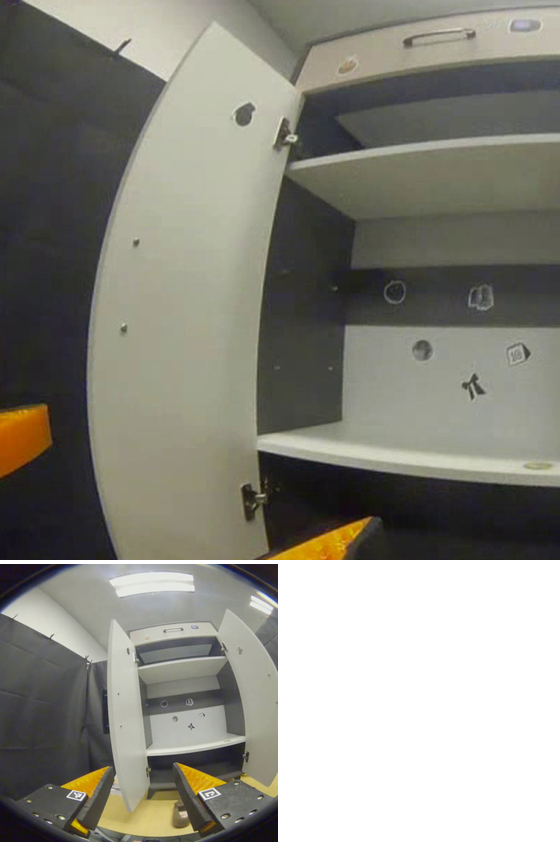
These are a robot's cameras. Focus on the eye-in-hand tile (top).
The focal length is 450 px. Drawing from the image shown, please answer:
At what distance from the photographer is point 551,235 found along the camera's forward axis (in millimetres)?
654

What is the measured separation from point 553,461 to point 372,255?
559 millimetres

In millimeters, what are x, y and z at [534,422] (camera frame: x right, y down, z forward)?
(402, 267, 598)

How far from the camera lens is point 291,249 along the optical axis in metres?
0.710

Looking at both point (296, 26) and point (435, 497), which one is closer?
point (435, 497)

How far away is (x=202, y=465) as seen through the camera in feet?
1.660

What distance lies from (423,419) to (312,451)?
298 millimetres

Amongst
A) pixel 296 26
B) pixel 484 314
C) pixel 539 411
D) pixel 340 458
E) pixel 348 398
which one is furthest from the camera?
pixel 296 26

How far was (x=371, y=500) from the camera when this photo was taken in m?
0.731

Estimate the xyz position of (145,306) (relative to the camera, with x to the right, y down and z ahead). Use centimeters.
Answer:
(-15.5, 2.6, 48.4)

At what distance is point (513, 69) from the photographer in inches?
20.68

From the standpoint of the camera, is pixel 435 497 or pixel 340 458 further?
pixel 435 497

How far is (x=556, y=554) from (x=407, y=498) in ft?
1.005

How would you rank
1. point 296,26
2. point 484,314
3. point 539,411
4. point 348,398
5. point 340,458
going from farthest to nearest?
point 296,26, point 348,398, point 484,314, point 539,411, point 340,458

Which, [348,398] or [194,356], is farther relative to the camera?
[348,398]

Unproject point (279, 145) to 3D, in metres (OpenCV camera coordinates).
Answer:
(-0.019, -0.232, 0.674)

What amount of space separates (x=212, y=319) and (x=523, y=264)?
1.703ft

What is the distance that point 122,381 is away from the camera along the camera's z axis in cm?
44.7

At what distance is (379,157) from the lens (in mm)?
599

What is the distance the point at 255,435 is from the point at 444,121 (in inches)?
25.89

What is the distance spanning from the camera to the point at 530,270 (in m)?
0.664

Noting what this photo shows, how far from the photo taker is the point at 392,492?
69.7cm

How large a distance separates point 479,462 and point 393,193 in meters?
0.502
